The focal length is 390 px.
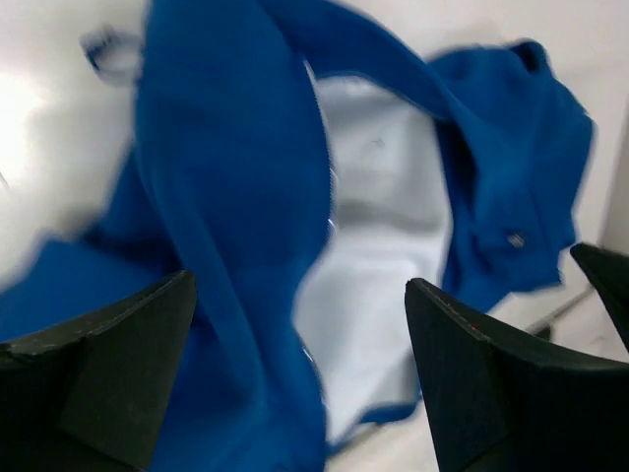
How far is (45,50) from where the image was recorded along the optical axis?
21.0 centimetres

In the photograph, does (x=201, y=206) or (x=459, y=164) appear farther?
(x=459, y=164)

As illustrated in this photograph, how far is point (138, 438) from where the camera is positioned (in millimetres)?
103

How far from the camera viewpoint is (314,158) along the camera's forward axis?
0.26 m

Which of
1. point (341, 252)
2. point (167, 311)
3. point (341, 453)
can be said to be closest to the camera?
point (167, 311)

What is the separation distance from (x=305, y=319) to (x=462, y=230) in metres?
0.17

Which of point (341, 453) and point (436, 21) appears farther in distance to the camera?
point (341, 453)

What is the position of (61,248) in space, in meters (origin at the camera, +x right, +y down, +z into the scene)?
(-0.145, 0.007, 0.220)

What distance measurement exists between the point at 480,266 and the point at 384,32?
0.815 ft

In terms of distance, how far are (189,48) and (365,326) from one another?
24.3cm

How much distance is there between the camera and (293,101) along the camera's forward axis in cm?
24.2

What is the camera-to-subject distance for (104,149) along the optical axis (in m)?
0.24

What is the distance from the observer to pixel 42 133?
220 millimetres

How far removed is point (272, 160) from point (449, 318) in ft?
0.57

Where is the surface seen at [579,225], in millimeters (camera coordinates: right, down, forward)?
(409, -17, 592)

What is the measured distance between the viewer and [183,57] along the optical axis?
0.685 feet

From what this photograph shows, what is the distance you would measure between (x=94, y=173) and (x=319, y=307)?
0.19 meters

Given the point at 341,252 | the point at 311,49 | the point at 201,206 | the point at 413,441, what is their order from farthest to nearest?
1. the point at 413,441
2. the point at 341,252
3. the point at 311,49
4. the point at 201,206

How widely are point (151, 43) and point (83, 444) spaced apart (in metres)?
0.20

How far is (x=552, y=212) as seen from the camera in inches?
15.59

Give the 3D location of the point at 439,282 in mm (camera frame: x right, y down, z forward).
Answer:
(118, 44, 365)

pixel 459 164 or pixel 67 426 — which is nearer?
pixel 67 426

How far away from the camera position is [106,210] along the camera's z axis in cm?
22.9
